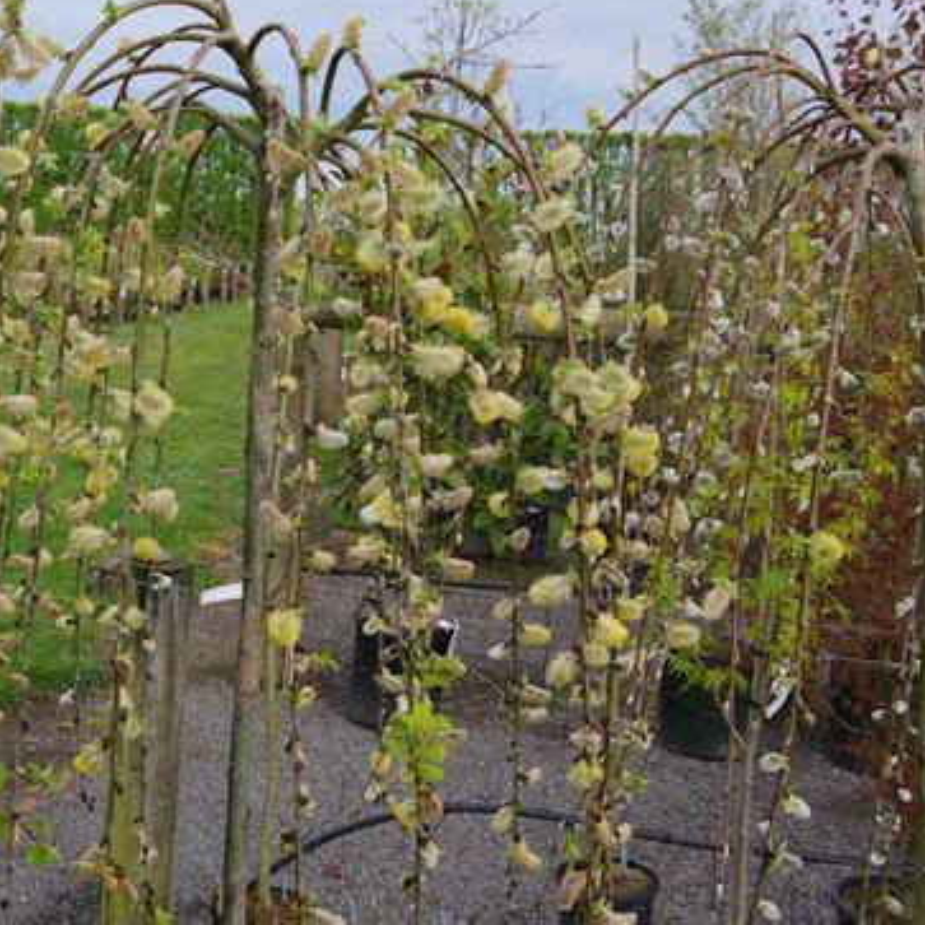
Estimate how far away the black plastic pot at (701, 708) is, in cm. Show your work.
Opposite edges: (658, 697), (744, 729)
Physical size ≈ 25.7 cm
Size in the image = √((744 − 658)² + (729 − 697)²) = 92 px
Focal length ≈ 1400 px
Depth = focal length × physical size ÷ size in the image = 1400 × 25.7 ÷ 92 = 391.1 cm
